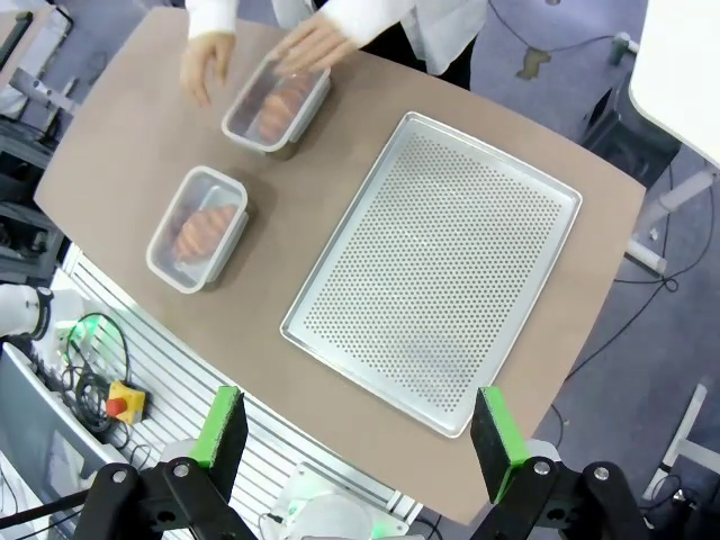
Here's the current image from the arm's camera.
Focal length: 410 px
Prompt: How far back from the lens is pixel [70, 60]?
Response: 77.7 in

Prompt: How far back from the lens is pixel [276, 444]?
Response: 28.7 in

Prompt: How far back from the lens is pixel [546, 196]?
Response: 22.4 in

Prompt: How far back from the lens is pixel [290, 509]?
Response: 27.0 in

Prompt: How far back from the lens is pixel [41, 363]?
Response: 33.7 in

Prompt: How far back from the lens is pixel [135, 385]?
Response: 32.0 in

